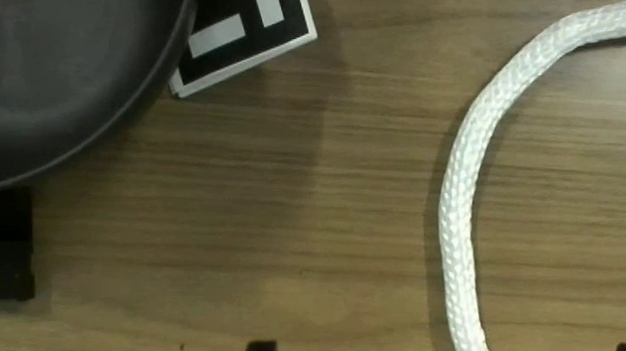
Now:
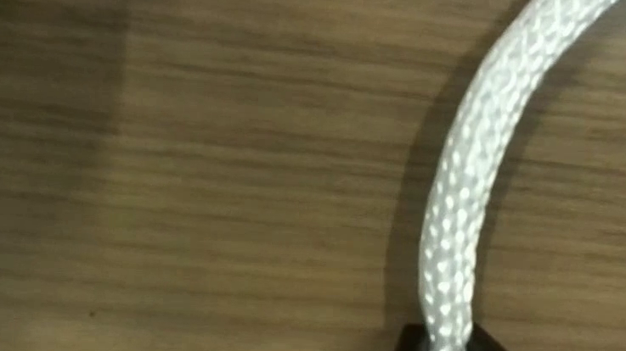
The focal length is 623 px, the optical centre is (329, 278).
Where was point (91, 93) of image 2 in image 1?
[304, 144]
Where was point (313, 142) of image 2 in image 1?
[426, 164]
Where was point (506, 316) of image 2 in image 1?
[546, 262]
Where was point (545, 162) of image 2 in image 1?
[559, 168]
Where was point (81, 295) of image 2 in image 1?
[293, 261]
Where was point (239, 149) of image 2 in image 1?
[384, 170]
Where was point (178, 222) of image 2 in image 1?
[350, 214]
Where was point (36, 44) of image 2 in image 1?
[277, 120]
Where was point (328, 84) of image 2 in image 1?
[433, 132]
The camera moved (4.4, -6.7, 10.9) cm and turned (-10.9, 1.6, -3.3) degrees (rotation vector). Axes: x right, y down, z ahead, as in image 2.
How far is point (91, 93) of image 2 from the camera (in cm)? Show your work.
Match in image 1: (304, 144)
Lens distortion: small
With the camera's turn undone = (304, 144) rotated by (10.9, -1.6, 3.3) degrees = (296, 11)
Shift in x = 296 - 91 = 205 px
Pixels from centre = 296 - 329 = -33 px
Depth = (focal length * move right - pixels from centre * move ahead) / shift = (623 * 4.4 - (-33) * 10.9) / 205 = (2741.2 - (-359.7)) / 205 = 3100.9 / 205 = 15.1 cm
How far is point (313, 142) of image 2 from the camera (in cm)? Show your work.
Match in image 1: (426, 164)
Lens distortion: small
With the camera's turn undone = (426, 164) rotated by (10.9, -1.6, 3.3) degrees = (423, 42)
Shift in x = 423 - 313 = 110 px
Pixels from centre = 423 - 329 = 94 px
Depth = (focal length * move right - pixels from centre * move ahead) / shift = (623 * 4.4 - 94 * 10.9) / 110 = (2741.2 - 1024.6) / 110 = 1716.6 / 110 = 15.6 cm
